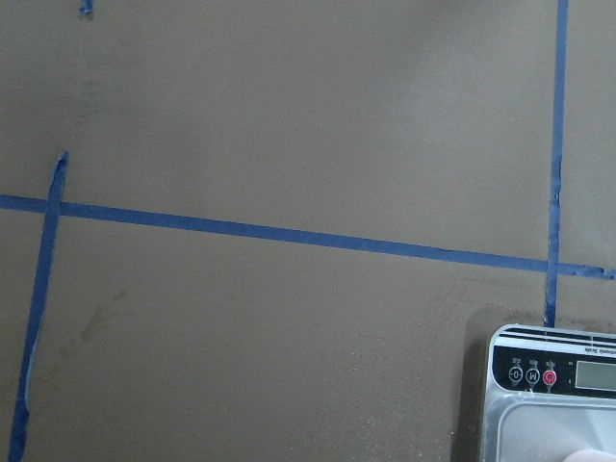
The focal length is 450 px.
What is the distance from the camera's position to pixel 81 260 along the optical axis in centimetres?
32.8

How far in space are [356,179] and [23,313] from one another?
0.875 ft

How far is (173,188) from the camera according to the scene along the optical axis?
342 mm

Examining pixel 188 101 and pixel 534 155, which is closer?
pixel 188 101

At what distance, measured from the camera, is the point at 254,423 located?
33.7 centimetres

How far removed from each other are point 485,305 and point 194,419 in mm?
247

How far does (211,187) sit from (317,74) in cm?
12.6

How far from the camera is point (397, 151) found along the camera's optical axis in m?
0.37

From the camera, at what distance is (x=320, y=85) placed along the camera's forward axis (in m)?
0.37

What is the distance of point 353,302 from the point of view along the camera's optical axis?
356 millimetres

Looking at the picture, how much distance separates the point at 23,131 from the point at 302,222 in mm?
217

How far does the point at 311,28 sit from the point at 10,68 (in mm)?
232

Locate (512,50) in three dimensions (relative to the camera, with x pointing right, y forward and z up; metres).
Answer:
(0.180, 0.394, 0.162)

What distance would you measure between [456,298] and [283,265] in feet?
0.48

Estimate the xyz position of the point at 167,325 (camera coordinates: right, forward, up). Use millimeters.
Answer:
(-104, 333, -69)

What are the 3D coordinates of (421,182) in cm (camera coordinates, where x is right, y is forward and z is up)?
(9.4, 37.2, 4.3)

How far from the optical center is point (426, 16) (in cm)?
38.4

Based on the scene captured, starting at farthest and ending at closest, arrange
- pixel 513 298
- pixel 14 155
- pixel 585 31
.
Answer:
pixel 585 31, pixel 513 298, pixel 14 155

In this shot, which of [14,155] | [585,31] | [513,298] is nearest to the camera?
[14,155]

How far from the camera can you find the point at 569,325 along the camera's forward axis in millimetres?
383

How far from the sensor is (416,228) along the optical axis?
1.209 ft

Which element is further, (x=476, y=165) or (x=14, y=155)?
(x=476, y=165)
